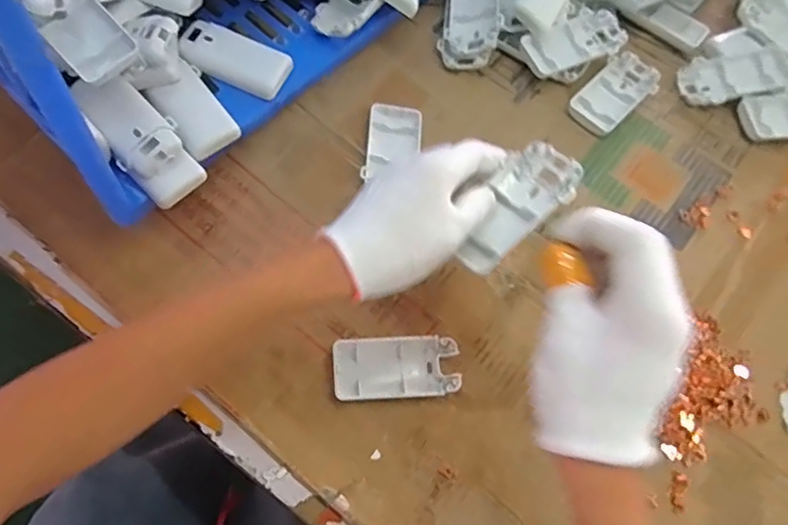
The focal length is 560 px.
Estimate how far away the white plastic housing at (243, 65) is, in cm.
47.1
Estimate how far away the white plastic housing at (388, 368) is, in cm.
43.2
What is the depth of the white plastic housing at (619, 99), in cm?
52.5
